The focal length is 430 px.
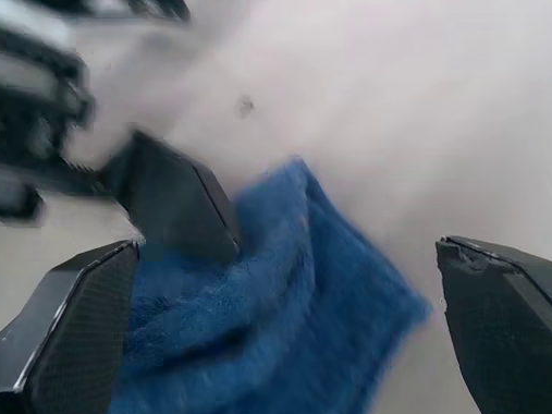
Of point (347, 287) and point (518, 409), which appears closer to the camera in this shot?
point (518, 409)

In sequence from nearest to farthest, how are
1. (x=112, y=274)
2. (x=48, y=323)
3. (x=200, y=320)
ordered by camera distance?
(x=48, y=323), (x=112, y=274), (x=200, y=320)

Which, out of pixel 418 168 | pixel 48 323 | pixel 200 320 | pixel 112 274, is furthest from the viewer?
pixel 418 168

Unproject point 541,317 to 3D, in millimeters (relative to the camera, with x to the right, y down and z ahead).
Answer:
(40, 17, 67)

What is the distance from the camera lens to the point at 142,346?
4.36 inches

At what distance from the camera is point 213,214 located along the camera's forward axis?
131mm

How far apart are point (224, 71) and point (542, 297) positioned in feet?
0.541

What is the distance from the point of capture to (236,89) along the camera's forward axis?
193mm

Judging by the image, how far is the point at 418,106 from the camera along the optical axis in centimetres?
16.6

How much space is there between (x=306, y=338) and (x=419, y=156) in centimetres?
7.6

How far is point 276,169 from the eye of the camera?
167mm

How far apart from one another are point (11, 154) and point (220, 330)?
82mm

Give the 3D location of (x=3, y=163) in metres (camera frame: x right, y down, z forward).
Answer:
(-0.081, -0.013, 0.121)

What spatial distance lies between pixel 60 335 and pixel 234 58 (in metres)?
0.169

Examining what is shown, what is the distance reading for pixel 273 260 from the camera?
12.8 cm

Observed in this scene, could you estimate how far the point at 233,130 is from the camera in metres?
0.182

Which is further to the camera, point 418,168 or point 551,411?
point 418,168

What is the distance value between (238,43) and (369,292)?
136mm

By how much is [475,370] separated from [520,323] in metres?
0.017

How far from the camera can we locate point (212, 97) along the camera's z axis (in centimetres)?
19.4

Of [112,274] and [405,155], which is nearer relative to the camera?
[112,274]

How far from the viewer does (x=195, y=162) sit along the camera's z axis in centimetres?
14.4

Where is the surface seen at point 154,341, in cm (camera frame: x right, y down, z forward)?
(-3.2, 3.6, 11.2)
